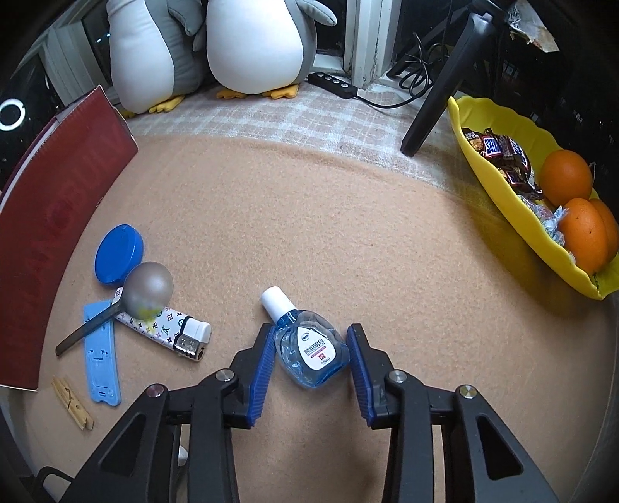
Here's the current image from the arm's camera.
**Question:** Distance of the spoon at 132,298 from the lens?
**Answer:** 12.0 centimetres

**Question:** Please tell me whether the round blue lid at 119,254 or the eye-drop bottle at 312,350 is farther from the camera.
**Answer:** the round blue lid

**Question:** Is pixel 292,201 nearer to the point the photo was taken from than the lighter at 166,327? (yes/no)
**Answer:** no

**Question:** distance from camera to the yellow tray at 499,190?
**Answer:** 11.6 centimetres

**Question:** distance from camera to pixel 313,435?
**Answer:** 10.5 centimetres

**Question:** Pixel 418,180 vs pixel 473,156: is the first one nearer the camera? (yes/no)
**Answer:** no

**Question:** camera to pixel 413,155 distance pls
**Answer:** 17.8 centimetres

